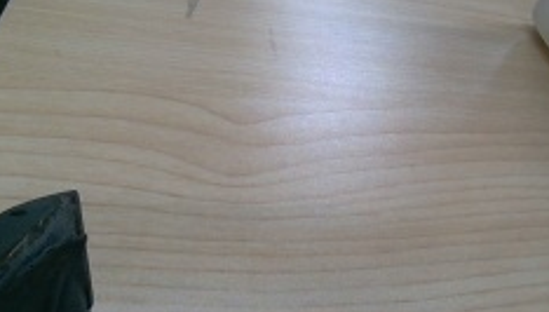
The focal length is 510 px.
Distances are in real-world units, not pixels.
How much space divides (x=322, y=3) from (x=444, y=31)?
0.08 metres

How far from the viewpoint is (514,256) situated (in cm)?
19.8

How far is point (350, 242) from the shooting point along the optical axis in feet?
0.63

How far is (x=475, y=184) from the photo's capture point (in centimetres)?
22.7

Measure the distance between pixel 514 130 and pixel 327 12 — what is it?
0.432 ft

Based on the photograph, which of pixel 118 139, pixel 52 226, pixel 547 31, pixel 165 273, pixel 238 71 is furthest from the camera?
pixel 547 31

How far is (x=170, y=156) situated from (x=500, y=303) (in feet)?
0.46

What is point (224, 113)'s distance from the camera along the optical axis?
23.5 centimetres

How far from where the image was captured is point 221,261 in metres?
0.18

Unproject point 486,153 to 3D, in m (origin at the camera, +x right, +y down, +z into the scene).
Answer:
(0.102, -0.001, 0.244)

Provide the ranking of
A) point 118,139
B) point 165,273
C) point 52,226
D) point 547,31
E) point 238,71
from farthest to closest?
point 547,31 → point 238,71 → point 118,139 → point 165,273 → point 52,226

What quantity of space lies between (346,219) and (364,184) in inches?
0.91

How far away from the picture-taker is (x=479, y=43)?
32.4 cm

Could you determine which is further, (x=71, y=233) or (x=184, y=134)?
(x=184, y=134)

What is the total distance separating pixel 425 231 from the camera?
20.1 centimetres

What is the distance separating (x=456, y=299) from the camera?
0.18m

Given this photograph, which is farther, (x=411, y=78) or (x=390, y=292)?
(x=411, y=78)

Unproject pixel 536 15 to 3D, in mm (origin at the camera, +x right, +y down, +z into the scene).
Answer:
(169, -91, 333)

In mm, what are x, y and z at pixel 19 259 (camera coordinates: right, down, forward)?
(-36, 15, 71)

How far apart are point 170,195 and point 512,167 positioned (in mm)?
159

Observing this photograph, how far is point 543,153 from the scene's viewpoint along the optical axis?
25.1 centimetres

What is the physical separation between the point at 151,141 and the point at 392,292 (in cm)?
11.4

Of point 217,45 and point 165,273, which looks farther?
point 217,45
